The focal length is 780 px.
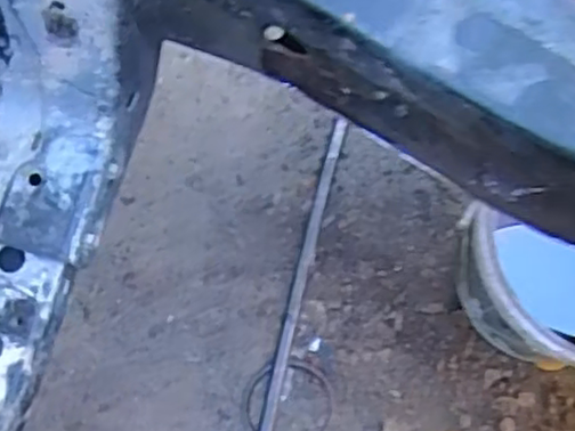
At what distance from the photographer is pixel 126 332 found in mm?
1021

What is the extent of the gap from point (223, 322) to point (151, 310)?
9.4cm

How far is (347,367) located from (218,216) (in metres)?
0.263

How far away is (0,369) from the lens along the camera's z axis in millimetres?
648

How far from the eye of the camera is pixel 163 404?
1.003 m

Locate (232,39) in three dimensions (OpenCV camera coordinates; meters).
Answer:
(-0.042, -0.136, 0.613)

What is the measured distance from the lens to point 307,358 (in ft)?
3.284

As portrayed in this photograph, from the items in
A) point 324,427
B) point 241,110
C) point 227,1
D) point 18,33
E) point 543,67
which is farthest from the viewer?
point 241,110

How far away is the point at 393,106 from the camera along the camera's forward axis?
2.156 feet

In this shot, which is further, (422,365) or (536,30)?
(422,365)

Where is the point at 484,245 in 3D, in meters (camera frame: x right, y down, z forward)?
(0.199, 0.030, 0.776)

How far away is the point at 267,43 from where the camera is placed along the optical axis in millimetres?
598

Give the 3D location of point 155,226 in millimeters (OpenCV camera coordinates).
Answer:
(-173, 15, 1055)

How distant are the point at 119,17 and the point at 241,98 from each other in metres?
0.498

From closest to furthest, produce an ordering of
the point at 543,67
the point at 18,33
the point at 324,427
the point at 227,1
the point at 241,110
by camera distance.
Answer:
the point at 543,67 < the point at 227,1 < the point at 18,33 < the point at 324,427 < the point at 241,110

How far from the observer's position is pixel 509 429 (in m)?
0.969

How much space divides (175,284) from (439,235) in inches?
13.98

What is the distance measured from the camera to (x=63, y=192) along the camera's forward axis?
66.8 cm

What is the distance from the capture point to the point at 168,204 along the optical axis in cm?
106.0

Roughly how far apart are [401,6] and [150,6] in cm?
20.4

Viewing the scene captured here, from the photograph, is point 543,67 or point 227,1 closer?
point 543,67

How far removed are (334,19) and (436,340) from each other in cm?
58.4

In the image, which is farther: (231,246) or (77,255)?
(231,246)
